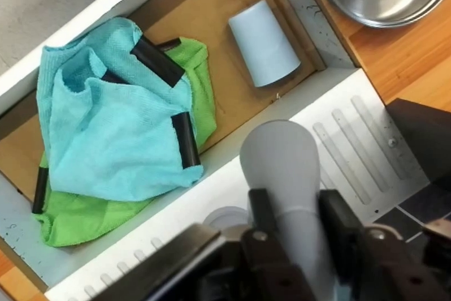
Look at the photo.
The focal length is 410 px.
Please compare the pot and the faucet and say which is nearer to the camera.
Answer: the faucet
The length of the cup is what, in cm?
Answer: 6.6 centimetres
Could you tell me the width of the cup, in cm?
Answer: 4.1 centimetres
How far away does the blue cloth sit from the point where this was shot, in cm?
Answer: 36.8 centimetres
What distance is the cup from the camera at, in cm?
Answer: 36.3 centimetres
